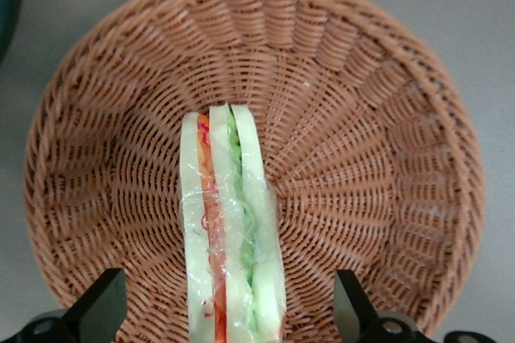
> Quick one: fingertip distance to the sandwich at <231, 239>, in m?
0.025m
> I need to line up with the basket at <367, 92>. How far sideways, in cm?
8.6cm right
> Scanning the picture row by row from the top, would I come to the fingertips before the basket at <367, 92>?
no
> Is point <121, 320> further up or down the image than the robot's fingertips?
down
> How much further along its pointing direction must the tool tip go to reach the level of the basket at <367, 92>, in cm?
9.4cm
